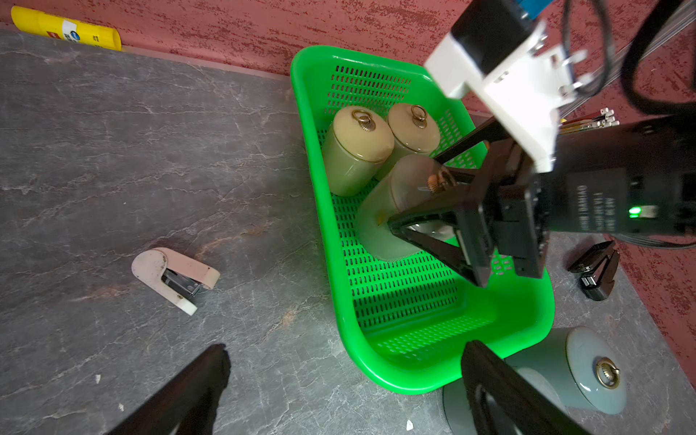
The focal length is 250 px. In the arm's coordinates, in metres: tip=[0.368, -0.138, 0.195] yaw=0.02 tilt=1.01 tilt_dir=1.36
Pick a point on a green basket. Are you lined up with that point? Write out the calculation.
Green basket: at (409, 309)
Going straight down, the gripper lands at: (282, 357)
Gap right in the image ≈ 0.155 m
Gap up in the image ≈ 0.052 m
Image right, in the arm's axes = (cos(yaw), sin(yaw)) = (cos(0.02), sin(0.02)) = (1.000, 0.020)
Image up, in the arm's axes = (-sin(yaw), cos(yaw)) = (-0.020, 1.000)
Move = gap right × image right + gap up × image up = 0.155 × (1.000, 0.020) + 0.052 × (-0.020, 1.000) = (0.154, 0.055) m
New position = tip + move = (0.368, -0.138) + (0.154, 0.055) = (0.522, -0.083) m
Distance to move = √(0.154² + 0.055²) = 0.164 m
Lined up (within 0.02 m)? 0.164 ≥ 0.02, so no
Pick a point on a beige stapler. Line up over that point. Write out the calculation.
Beige stapler: at (172, 274)
Going straight down, the gripper lands at: (282, 357)
Gap right in the image ≈ -0.112 m
Gap up in the image ≈ 0.063 m
Image right, in the arm's axes = (cos(yaw), sin(yaw)) = (cos(0.02), sin(0.02)) = (1.000, 0.020)
Image up, in the arm's axes = (-sin(yaw), cos(yaw)) = (-0.020, 1.000)
Move = gap right × image right + gap up × image up = -0.112 × (1.000, 0.020) + 0.063 × (-0.020, 1.000) = (-0.113, 0.061) m
New position = tip + move = (0.368, -0.138) + (-0.113, 0.061) = (0.255, -0.077) m
Distance to move = √((-0.113)² + 0.061²) = 0.128 m
Lined up before the move (within 0.02 m)? 0.128 ≥ 0.02, so no
